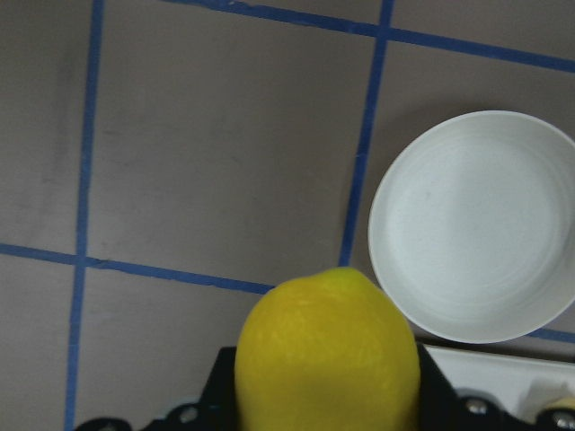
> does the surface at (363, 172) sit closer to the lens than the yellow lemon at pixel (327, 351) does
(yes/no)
No
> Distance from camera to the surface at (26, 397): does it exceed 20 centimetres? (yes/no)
Yes
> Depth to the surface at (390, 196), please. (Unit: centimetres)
35.9 centimetres
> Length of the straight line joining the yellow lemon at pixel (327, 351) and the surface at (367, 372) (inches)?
0.5 inches
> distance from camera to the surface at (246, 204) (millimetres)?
373 millimetres
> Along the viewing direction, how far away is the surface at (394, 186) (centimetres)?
35.7 centimetres
